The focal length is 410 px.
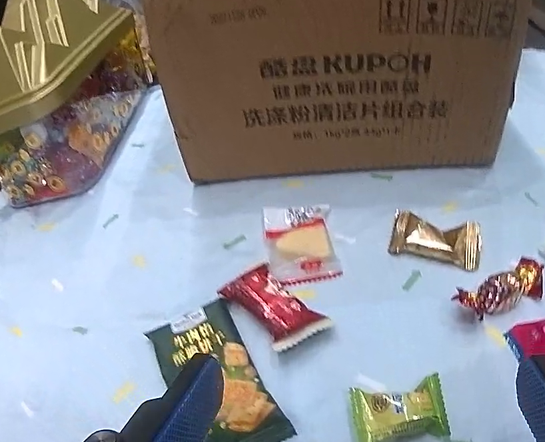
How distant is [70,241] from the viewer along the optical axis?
0.299 meters

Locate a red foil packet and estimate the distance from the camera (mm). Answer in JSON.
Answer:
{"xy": [276, 307], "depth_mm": 208}

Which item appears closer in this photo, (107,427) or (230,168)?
(107,427)

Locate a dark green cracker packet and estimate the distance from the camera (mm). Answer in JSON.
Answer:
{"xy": [244, 407], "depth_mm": 179}

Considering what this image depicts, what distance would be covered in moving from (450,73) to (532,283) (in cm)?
13.8

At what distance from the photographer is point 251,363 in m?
0.199

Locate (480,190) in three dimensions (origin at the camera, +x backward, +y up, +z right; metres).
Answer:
(-0.264, 0.024, 0.146)

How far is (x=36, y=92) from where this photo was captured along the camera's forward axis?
274 millimetres

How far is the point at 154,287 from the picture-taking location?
253 millimetres

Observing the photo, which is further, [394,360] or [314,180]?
[314,180]

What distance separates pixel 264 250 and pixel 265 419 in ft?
0.362

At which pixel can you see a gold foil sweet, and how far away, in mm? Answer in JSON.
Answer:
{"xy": [435, 239], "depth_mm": 230}

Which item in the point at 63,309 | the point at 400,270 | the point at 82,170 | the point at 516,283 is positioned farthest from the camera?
the point at 82,170

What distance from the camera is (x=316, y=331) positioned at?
0.199 metres

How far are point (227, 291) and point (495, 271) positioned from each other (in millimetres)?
157

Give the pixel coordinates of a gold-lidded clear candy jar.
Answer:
(48, 94)

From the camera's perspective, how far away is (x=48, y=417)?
0.655 feet

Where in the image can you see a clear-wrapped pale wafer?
(302,244)

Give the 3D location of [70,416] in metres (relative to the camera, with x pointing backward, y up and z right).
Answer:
(-0.198, -0.107, -0.124)

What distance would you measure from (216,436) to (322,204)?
166mm

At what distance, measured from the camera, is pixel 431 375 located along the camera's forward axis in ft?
0.560

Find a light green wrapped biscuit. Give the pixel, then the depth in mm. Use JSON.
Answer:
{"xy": [400, 412], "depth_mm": 160}

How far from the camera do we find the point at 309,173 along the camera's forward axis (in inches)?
11.92
